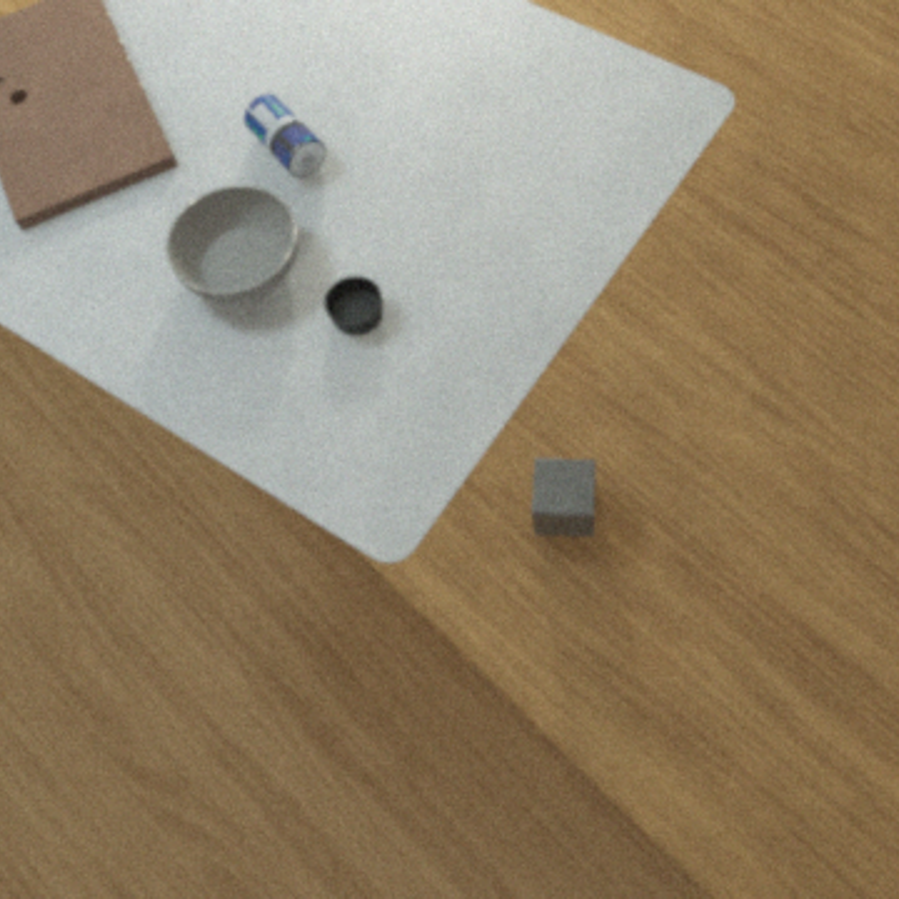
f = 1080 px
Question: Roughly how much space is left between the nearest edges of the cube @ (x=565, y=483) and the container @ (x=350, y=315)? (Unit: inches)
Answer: 6 inches

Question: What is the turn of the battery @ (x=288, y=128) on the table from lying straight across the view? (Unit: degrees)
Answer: 52°

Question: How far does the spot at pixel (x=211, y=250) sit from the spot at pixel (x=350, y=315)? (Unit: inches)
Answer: 5 inches

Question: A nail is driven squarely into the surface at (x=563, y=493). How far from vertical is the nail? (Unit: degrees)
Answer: 0°

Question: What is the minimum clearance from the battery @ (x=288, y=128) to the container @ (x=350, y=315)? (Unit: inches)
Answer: 4 inches

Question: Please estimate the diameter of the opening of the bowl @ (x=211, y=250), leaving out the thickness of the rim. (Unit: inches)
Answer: 3 inches

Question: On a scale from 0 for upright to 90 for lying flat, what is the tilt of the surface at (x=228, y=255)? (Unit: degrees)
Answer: 90°

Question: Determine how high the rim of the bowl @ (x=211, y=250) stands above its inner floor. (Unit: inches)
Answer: 1 inch

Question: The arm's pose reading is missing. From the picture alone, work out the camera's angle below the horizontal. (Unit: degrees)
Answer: 64°

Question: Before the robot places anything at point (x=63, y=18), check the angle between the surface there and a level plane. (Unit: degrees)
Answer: 0°

